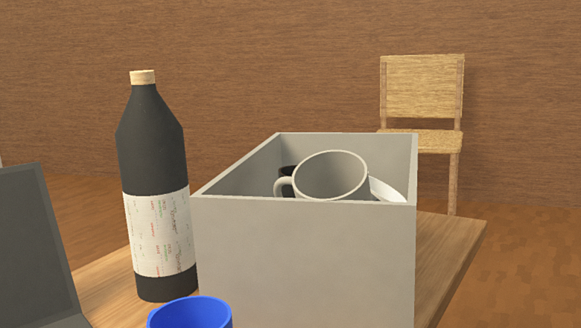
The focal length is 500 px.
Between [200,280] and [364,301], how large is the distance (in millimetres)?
201

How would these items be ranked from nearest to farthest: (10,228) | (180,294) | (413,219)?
(413,219)
(10,228)
(180,294)

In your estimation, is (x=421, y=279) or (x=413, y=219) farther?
(x=421, y=279)

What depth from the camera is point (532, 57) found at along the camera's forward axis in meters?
2.564

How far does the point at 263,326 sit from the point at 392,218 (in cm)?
21.6

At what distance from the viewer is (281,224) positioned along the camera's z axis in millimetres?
565

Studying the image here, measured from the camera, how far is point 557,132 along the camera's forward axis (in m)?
2.613

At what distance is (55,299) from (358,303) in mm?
384

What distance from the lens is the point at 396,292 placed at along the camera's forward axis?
55.2cm

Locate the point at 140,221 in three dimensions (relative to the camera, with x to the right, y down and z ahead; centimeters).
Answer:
(-19.7, 7.5, 65.5)

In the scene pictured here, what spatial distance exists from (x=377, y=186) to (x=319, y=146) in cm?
17.6

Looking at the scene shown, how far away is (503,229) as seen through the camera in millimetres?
2450

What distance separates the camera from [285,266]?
22.75 inches

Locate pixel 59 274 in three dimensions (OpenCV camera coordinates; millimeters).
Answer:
(-299, 144, 645)

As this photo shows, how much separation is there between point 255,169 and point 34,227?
0.321 metres

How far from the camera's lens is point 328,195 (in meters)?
0.658

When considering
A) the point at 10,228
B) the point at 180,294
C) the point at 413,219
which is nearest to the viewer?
the point at 413,219

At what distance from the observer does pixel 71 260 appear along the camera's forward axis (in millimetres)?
2342

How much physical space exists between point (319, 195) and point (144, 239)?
241 mm

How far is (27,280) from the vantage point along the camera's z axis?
0.624 metres

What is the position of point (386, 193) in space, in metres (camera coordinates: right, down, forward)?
(0.151, 0.047, 0.775)

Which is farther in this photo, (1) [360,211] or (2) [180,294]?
(2) [180,294]
